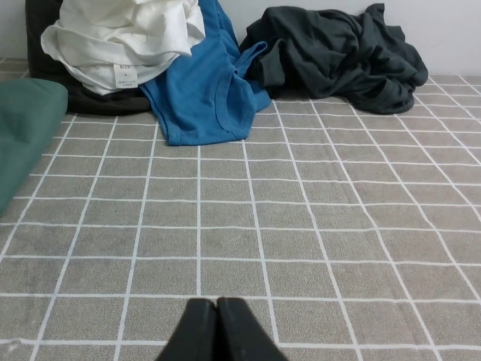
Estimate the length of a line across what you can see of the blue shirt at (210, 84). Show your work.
Actual size ≈ 11.9 cm
Opposite edges: (175, 60), (254, 114)
Size in pixels = √((254 - 175)² + (114 - 60)²) = 96 px
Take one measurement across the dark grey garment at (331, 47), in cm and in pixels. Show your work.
Actual size ≈ 25.2 cm
Opposite edges: (247, 28), (427, 70)
Size in pixels = √((427 - 247)² + (70 - 28)²) = 185 px
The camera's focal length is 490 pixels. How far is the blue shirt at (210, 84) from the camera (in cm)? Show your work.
Distance from the camera = focal length × actual size / size in pixels = 490 × 11.9 / 96 = 60.7 cm
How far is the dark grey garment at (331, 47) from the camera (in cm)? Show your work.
Distance from the camera = focal length × actual size / size in pixels = 490 × 25.2 / 185 = 66.7 cm
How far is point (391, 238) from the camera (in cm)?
41.2
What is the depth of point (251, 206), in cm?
43.8
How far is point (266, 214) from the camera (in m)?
0.430
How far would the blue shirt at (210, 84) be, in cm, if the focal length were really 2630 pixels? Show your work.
Distance from the camera = focal length × actual size / size in pixels = 2630 × 11.9 / 96 = 326.0 cm
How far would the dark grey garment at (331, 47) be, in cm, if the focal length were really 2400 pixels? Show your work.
Distance from the camera = focal length × actual size / size in pixels = 2400 × 25.2 / 185 = 326.9 cm
